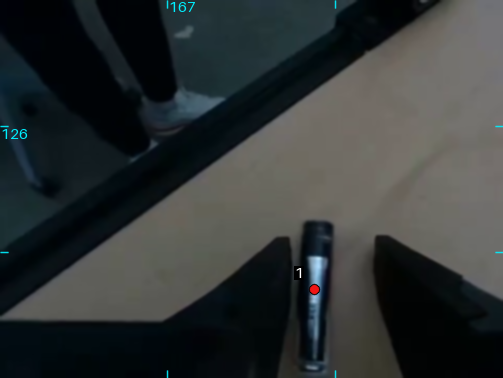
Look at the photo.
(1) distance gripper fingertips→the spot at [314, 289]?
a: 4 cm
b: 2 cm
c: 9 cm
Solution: b
